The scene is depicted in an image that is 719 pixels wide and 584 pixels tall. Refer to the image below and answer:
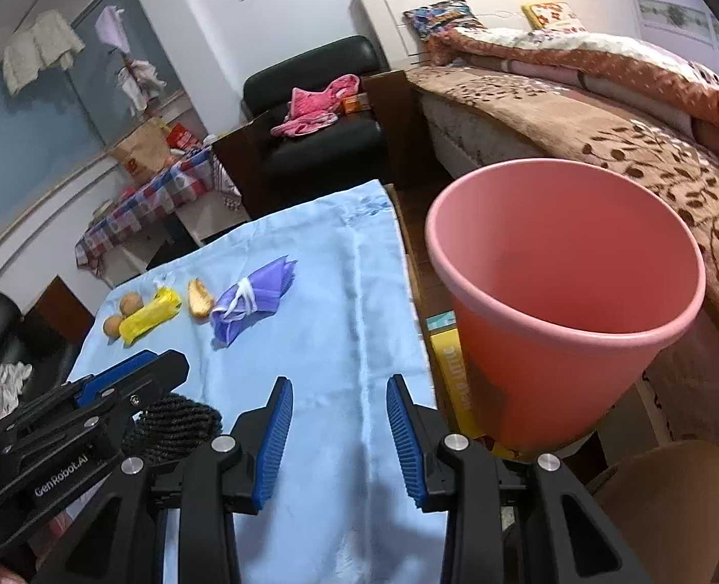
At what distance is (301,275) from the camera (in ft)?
0.950

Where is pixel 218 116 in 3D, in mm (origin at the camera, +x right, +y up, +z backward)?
(-864, 1115, -1604)

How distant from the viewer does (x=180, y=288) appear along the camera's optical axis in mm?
355

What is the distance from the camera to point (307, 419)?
178mm

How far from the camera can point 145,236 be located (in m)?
1.731

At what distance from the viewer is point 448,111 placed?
2.741ft

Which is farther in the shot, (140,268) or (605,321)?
(140,268)

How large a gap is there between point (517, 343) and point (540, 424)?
4.71 inches

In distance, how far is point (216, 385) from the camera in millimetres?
224

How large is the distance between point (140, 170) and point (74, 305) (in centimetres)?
103.0

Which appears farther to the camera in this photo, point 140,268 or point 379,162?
point 140,268

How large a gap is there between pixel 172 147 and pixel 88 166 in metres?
0.773

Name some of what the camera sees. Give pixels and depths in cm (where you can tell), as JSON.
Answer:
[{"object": "bin", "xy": [568, 292], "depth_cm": 30.4}, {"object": "brown stool", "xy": [660, 511]}, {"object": "purple wrapper", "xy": [247, 302], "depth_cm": 24.9}, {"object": "yellow box", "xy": [451, 368], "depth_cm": 38.1}]

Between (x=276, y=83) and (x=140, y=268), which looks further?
(x=140, y=268)

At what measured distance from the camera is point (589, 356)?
11.9 centimetres

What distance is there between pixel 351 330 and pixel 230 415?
108mm

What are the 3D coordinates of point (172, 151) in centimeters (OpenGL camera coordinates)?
(-118.5, 93.0, -161.3)

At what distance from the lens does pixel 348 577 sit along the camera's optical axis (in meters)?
0.097
